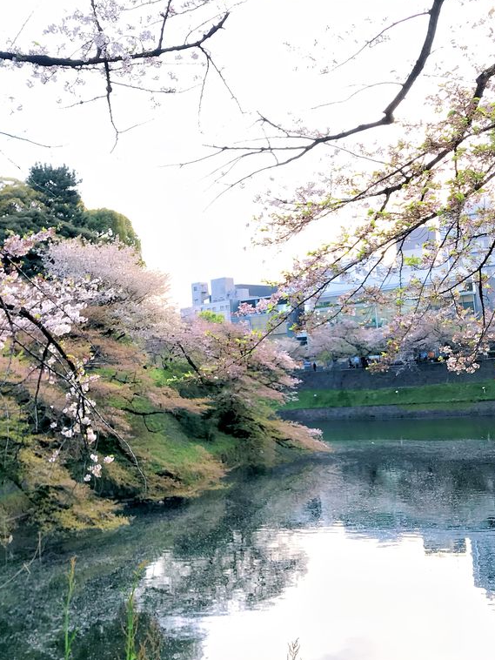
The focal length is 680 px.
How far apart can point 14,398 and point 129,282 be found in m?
5.65

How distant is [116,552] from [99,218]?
51.7ft

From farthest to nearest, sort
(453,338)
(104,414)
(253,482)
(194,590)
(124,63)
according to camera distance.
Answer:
(253,482), (104,414), (194,590), (453,338), (124,63)

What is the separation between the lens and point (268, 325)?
341cm

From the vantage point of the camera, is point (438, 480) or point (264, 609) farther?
point (438, 480)

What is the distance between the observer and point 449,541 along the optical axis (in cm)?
860

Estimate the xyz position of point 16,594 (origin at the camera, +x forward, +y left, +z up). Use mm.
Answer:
(7486, 2544, -2901)

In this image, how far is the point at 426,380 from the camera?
96.4 feet

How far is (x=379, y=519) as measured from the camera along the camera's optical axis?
400 inches

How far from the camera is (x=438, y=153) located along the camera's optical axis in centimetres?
308

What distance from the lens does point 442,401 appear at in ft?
90.2

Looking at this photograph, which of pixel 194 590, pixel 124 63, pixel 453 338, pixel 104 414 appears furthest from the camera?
pixel 104 414

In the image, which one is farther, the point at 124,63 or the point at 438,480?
the point at 438,480

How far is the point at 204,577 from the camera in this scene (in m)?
7.86

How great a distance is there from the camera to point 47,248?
18775 mm

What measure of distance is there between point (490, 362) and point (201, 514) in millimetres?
20161

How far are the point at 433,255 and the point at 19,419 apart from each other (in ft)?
24.7

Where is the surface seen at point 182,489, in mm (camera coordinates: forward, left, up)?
(12664, 1215, -2971)

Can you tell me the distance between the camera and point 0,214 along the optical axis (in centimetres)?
2040

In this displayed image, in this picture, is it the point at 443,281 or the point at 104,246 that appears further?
the point at 104,246

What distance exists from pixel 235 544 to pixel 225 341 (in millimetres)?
4892

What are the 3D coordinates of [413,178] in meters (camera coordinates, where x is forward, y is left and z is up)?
(3.22, -0.79, 0.72)

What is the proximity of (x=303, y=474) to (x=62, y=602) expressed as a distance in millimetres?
8778
